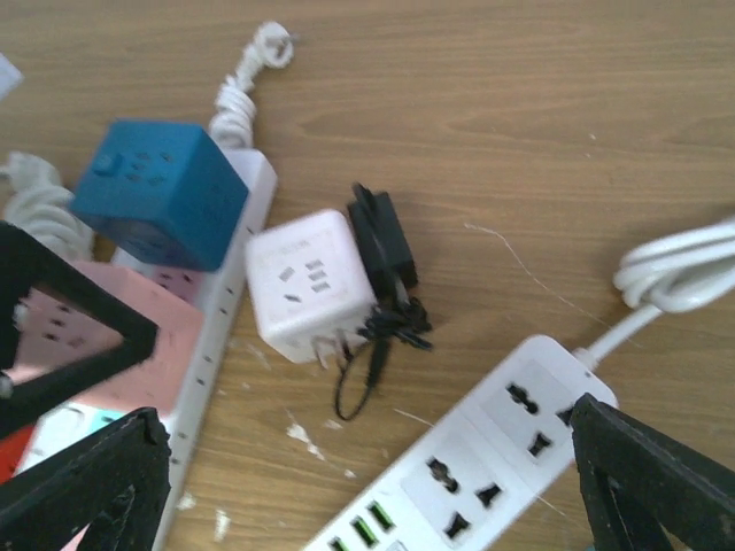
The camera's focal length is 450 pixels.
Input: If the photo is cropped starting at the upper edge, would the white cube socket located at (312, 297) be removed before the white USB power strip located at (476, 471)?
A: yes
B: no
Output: A
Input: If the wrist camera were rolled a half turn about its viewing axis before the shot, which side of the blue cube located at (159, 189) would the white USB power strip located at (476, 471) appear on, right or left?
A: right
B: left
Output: B
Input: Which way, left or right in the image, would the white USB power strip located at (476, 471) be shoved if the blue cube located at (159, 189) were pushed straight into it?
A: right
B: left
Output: A
